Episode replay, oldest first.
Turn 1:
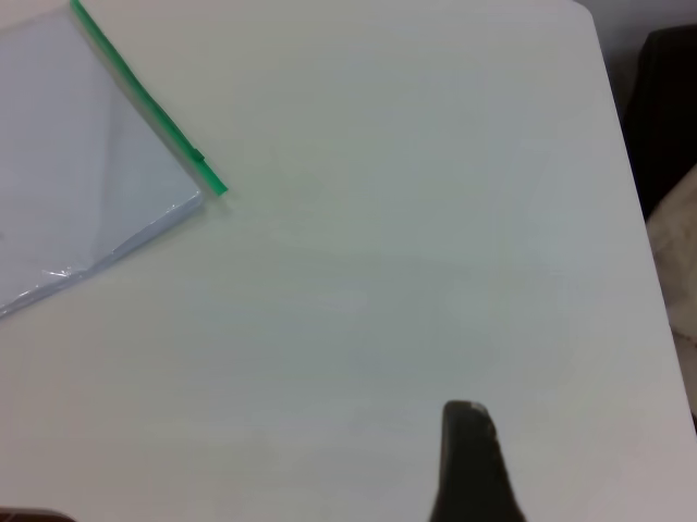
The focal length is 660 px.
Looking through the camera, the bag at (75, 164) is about 22.6 in away.
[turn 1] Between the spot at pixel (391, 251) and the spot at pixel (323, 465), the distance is 7.2 in.
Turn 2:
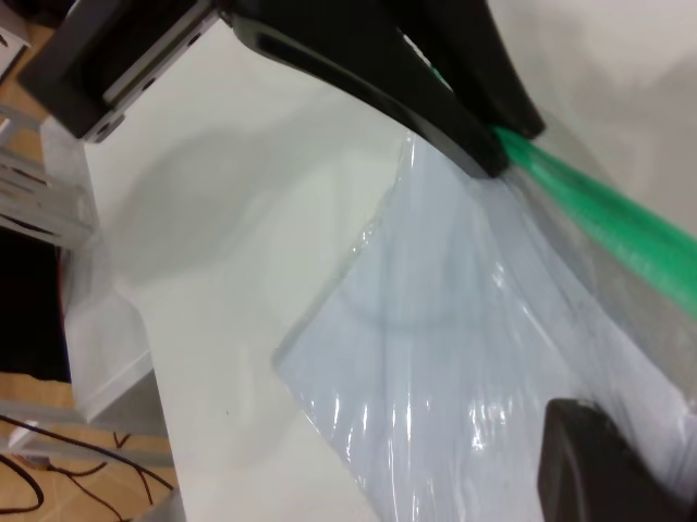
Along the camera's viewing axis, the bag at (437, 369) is 12.9 in out.
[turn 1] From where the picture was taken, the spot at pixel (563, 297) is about 20.9 in away.
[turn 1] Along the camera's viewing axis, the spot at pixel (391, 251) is 21.4 in out.
